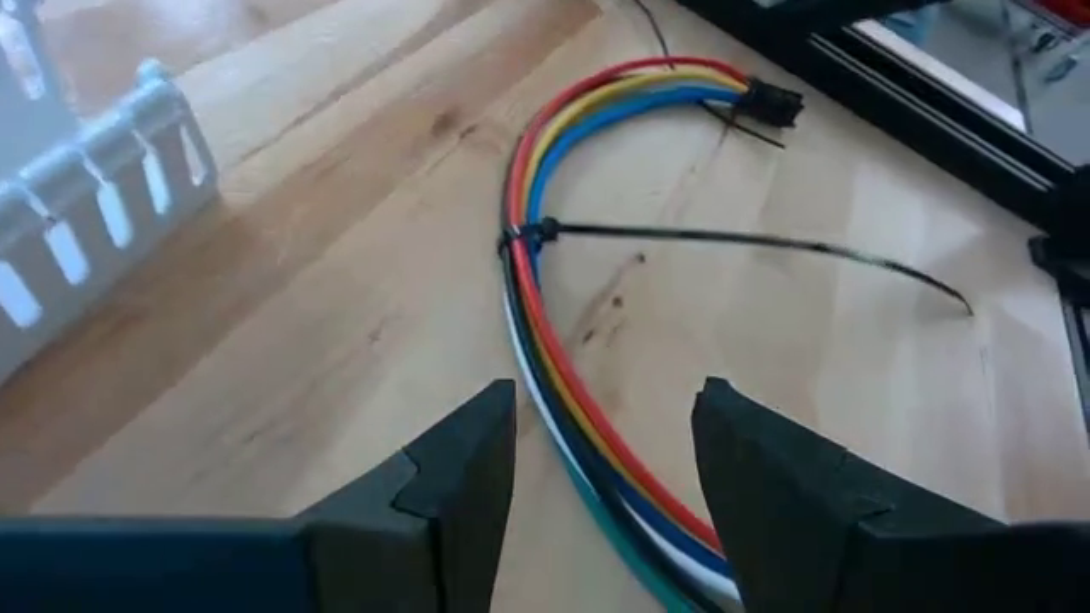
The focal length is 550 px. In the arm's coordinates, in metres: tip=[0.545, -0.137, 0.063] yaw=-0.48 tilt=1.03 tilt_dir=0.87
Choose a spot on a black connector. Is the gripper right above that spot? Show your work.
Black connector: at (770, 103)
Spot straight below the gripper: (508, 501)
Gap right in the picture ≈ 0.139 m
Gap up in the picture ≈ 0.235 m
Picture right, in the arm's axes = (cos(yaw), sin(yaw)) = (cos(-0.48), sin(-0.48)) = (0.887, -0.462)
Picture up, in the arm's axes = (-sin(yaw), cos(yaw)) = (0.462, 0.887)
Move = gap right · picture right + gap up · picture up = 0.139 · (0.887, -0.462) + 0.235 · (0.462, 0.887) = (0.232, 0.144) m
Target = tip + move = (0.545, -0.137) + (0.232, 0.144) = (0.777, 0.007) m
Length of the move = √(0.232² + 0.144²) = 0.273 m
Lined up (within 0.02 m)? 0.273 ≥ 0.02, so no
